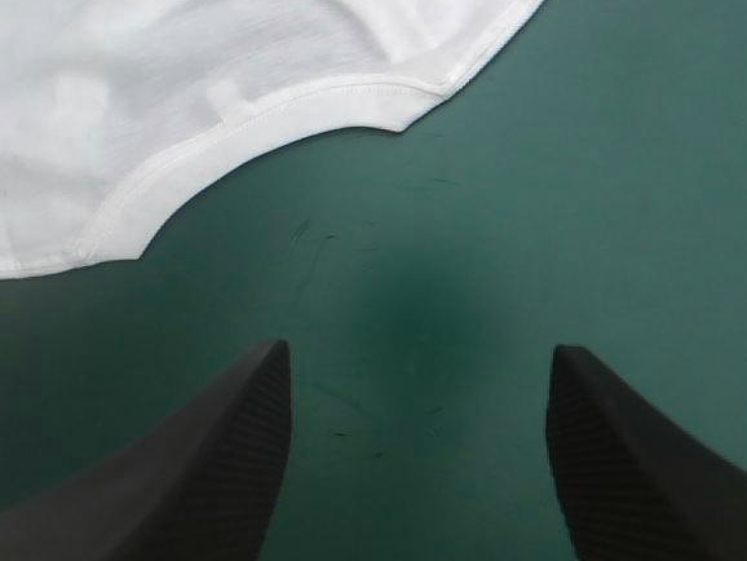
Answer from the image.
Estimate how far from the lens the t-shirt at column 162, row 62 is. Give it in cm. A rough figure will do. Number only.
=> 30
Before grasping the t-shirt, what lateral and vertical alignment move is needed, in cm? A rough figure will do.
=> 12 left, 4 up
